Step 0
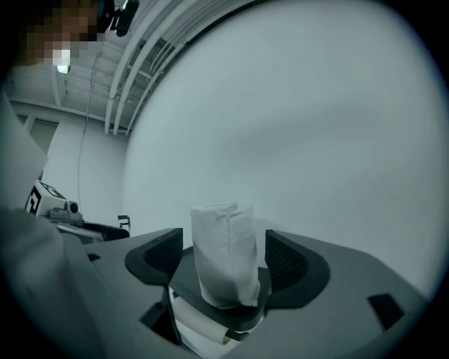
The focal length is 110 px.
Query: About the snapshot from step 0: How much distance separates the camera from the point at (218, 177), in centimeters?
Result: The depth is 20.5 cm.
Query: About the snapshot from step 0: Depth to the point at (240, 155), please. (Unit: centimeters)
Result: Approximately 18.2 cm.
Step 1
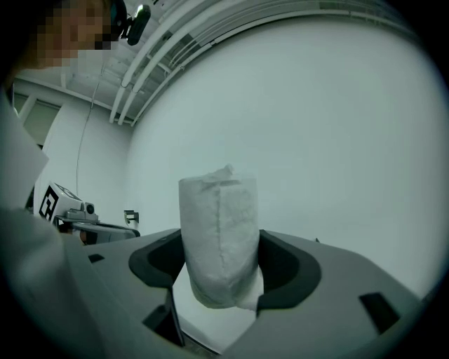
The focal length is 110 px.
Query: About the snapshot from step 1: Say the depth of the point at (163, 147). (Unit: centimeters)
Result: I'd estimate 65.4 cm.
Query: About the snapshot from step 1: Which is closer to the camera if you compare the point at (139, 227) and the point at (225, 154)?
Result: That's the point at (225, 154).
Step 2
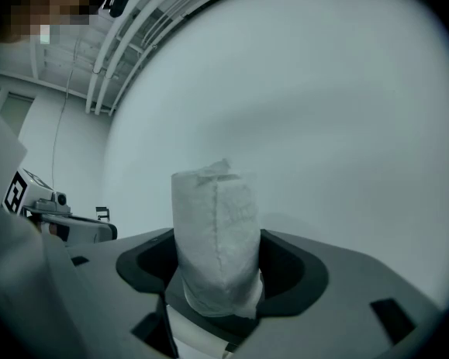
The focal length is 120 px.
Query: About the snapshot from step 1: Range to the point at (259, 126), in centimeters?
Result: Roughly 32.9 cm from the viewpoint.
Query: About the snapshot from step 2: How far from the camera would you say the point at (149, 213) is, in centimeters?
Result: 30.0 cm.
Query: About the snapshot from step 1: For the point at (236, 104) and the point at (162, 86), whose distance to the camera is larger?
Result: My answer is the point at (162, 86).
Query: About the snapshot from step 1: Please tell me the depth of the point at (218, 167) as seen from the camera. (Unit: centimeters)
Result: The depth is 38.4 cm.
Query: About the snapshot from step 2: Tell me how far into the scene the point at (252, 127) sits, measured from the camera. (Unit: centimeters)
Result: 16.7 cm from the camera.
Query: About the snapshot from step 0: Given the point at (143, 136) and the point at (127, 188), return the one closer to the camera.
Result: That's the point at (143, 136).
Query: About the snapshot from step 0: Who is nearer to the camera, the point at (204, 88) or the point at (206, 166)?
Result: the point at (206, 166)
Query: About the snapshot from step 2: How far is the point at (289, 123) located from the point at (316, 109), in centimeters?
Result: Roughly 4.5 cm.
